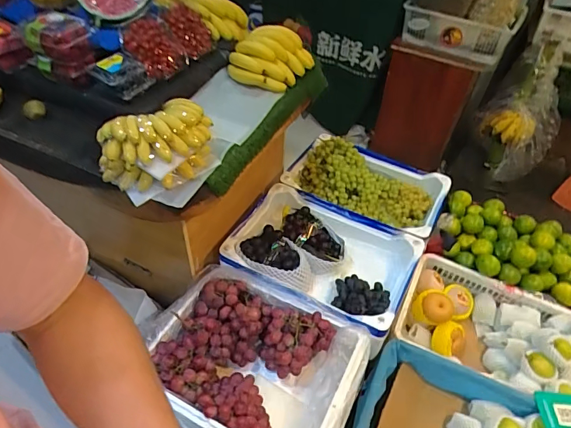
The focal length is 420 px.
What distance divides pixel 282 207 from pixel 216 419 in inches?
28.14

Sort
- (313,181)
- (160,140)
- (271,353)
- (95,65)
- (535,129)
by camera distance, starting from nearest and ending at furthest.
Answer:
(160,140) → (95,65) → (271,353) → (313,181) → (535,129)

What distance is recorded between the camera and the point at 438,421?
1.167 meters

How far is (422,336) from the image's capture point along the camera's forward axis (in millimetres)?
1345

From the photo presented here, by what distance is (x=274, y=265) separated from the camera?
1241mm

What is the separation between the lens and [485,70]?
1793 mm

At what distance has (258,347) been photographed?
3.856 feet

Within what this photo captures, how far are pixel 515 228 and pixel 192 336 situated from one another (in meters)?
1.186

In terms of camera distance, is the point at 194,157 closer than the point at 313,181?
Yes

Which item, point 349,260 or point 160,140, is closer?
point 160,140

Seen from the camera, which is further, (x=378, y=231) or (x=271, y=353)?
(x=378, y=231)

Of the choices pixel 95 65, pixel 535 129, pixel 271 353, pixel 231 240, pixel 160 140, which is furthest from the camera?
pixel 535 129

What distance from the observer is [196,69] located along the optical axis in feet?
3.513

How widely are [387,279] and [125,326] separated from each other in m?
1.075

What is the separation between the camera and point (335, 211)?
4.642 feet

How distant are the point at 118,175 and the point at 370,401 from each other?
0.847 m

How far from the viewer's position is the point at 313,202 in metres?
1.428

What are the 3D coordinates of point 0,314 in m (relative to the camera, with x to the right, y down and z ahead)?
(-0.219, 0.077, 0.321)

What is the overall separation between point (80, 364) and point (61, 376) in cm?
2.3

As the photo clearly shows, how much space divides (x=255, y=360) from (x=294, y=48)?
2.792ft

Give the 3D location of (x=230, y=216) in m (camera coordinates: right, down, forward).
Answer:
(-0.209, 0.008, 1.587)

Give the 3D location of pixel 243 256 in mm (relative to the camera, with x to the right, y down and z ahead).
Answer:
(-125, 127, 1239)

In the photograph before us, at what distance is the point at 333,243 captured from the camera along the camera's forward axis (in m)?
1.328
